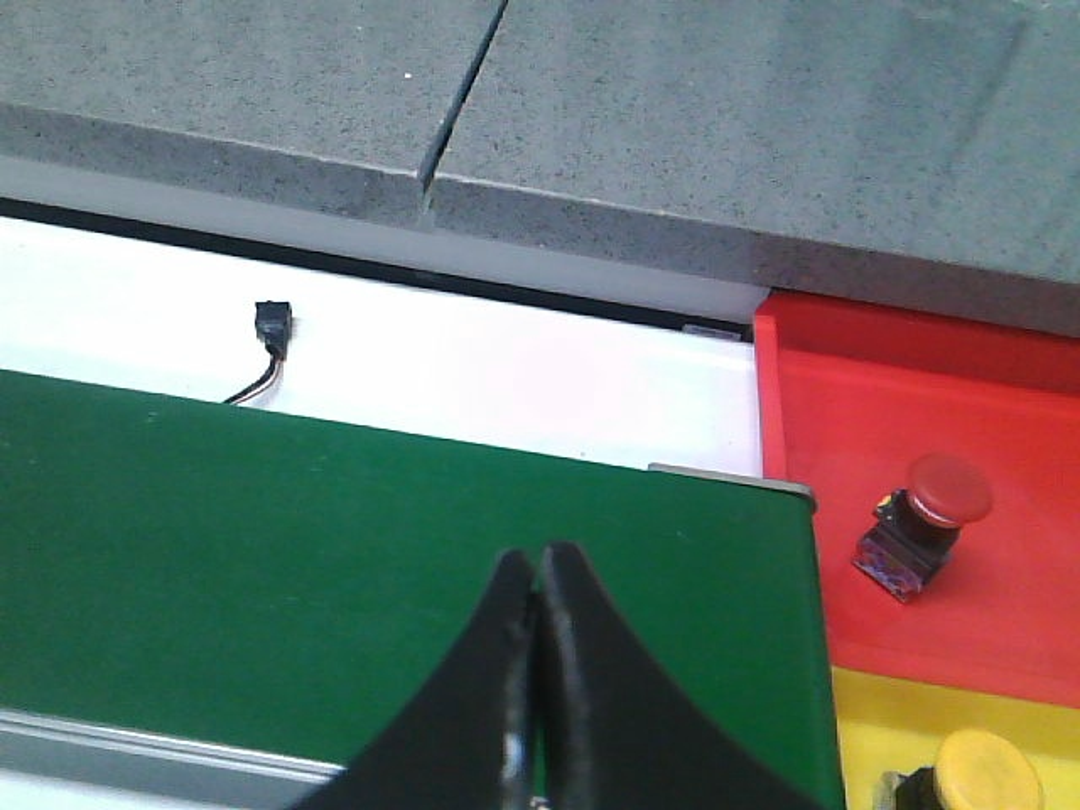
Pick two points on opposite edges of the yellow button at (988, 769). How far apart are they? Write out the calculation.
Real span ≈ 3.7 cm
Edges: (934, 769), (1035, 769)
Apparent span = 1035 − 934 = 101 px
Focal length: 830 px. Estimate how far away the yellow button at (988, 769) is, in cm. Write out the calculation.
Distance = focal length × real span / apparent span = 830 × 3.7 / 101 = 30.4 cm
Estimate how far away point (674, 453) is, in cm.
48.1
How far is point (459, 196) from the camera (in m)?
0.493
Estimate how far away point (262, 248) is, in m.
0.567
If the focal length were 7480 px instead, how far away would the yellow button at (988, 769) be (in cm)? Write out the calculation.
Distance = focal length × real span / apparent span = 7480 × 3.7 / 101 = 274.0 cm
